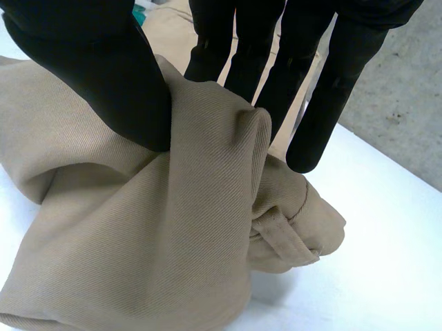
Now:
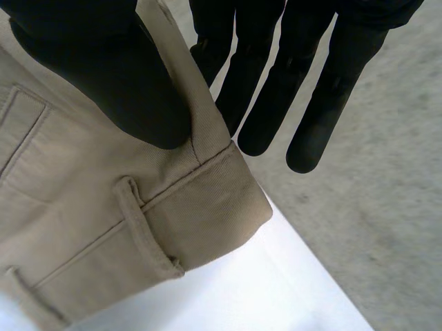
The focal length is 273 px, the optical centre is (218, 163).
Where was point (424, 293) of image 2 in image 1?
out of view
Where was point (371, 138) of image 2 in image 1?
out of view
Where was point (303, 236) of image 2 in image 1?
[407, 165]
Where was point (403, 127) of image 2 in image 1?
out of view
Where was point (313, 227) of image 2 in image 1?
[420, 150]
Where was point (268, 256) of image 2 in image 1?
[377, 191]
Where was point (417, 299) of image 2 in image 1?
out of view
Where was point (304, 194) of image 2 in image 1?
[398, 112]
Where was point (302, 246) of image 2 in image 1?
[411, 176]
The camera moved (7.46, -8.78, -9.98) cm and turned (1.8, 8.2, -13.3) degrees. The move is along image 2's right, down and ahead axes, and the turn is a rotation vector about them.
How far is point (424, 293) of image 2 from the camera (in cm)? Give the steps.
Same point in image 1: out of view, so can't triangulate
Depth ≈ 57.9 cm
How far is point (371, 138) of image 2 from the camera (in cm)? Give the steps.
Same point in image 1: out of view, so can't triangulate
Depth ≈ 58.8 cm
